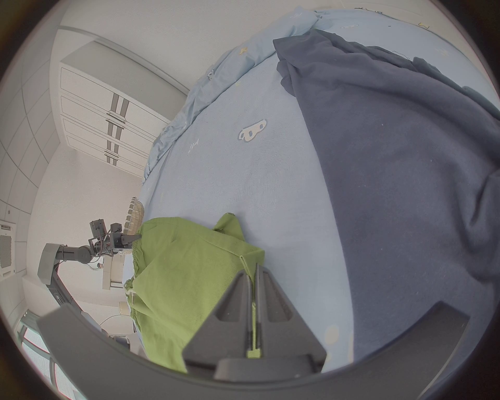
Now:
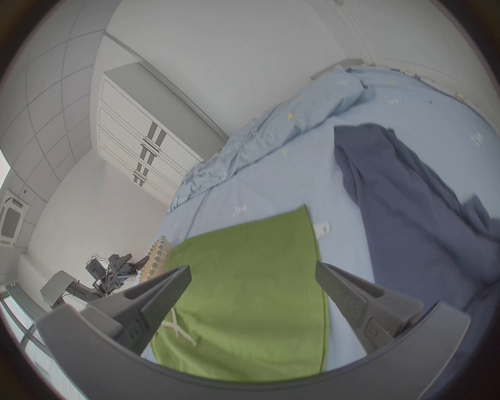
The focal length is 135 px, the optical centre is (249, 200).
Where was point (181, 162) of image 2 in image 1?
[150, 129]
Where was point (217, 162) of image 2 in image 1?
[178, 113]
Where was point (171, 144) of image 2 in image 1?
[137, 111]
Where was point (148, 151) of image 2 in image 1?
[114, 125]
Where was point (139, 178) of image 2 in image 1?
[111, 157]
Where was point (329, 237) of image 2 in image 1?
[264, 130]
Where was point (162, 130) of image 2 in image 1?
[124, 100]
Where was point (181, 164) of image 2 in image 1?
[150, 132]
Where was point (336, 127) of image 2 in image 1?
[274, 40]
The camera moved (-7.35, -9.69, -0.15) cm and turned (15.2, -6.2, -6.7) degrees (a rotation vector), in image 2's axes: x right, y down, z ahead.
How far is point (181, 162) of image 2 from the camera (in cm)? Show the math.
Match in image 1: (150, 129)
Lens distortion: too large to triangulate
Estimated depth ≈ 137.7 cm
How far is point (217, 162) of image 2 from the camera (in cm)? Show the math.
Match in image 1: (178, 113)
Lens distortion: too large to triangulate
Estimated depth ≈ 67.0 cm
